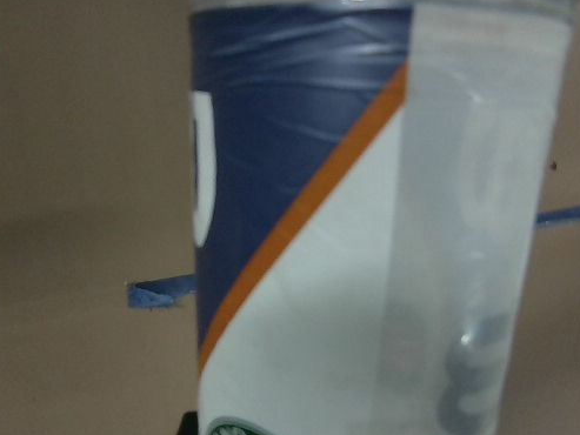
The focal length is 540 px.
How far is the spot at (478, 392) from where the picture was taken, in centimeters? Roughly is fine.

Somewhere near 11 cm.

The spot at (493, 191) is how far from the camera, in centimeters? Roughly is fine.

Its depth is about 10 cm.

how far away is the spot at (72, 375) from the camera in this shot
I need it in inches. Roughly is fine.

Somewhere near 9 in.

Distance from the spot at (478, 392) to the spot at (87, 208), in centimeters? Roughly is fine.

Roughly 19 cm in a straight line.

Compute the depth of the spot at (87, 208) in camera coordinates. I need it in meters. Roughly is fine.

The camera is 0.24 m from the spot at (87, 208).

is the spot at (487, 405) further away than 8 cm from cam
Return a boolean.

true

